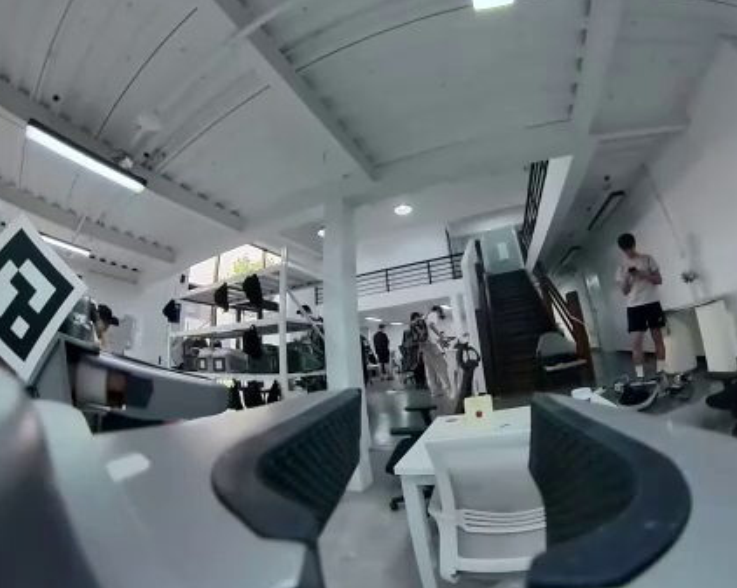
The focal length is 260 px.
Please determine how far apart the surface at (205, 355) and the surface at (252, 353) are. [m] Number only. 1.0
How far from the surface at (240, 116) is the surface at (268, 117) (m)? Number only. 0.2
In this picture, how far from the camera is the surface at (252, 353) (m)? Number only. 2.1
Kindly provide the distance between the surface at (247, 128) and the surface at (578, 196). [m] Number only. 4.0
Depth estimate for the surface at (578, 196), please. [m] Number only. 2.7
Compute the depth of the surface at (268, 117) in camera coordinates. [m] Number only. 1.8
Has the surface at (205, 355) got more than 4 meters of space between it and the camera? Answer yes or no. No.
